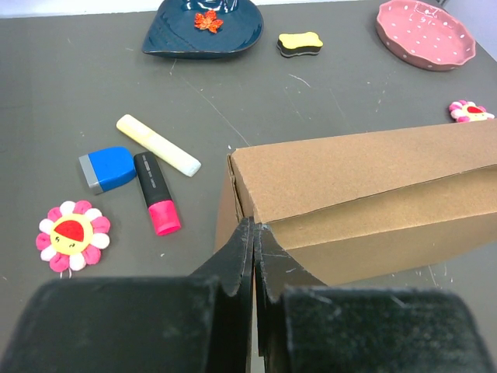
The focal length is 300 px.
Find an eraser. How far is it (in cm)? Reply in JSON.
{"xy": [107, 168], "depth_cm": 33.2}
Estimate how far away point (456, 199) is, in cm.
19.3
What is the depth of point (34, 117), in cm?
37.2
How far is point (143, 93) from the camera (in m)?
0.42
